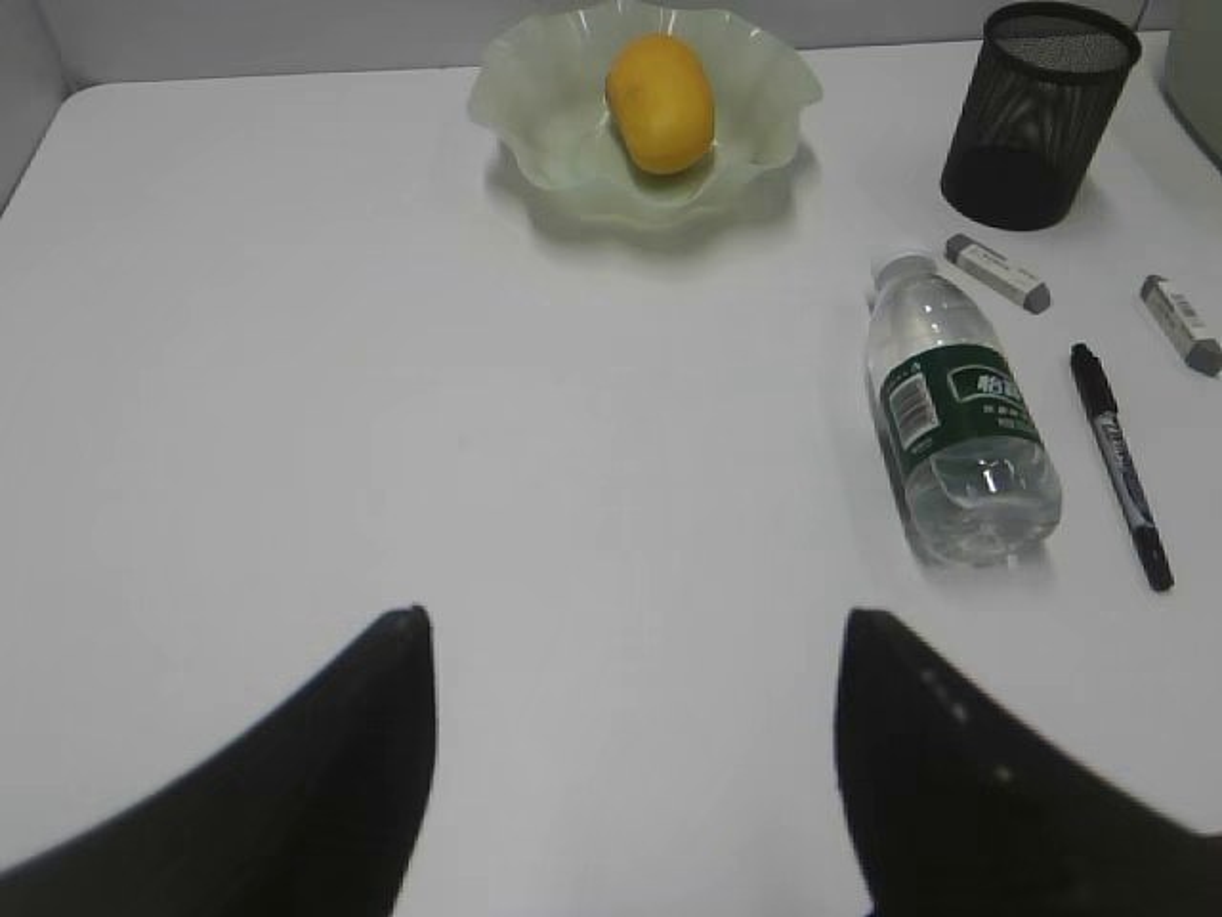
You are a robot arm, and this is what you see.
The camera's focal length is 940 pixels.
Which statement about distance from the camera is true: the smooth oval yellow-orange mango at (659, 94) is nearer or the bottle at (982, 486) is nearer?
the bottle is nearer

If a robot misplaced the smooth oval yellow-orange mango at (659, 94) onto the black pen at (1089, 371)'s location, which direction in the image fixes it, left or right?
left

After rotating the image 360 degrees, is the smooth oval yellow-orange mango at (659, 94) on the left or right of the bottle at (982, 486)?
left

